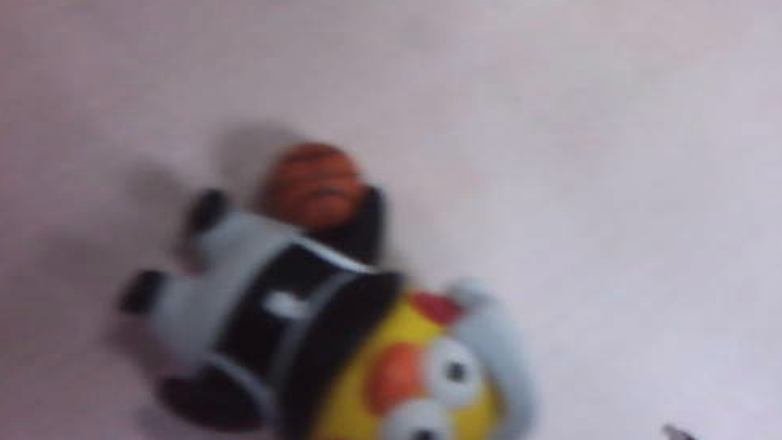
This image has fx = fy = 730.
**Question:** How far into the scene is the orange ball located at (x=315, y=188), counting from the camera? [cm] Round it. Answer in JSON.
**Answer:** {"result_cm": 11}

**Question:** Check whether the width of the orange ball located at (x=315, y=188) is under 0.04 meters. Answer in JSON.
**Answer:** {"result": true}

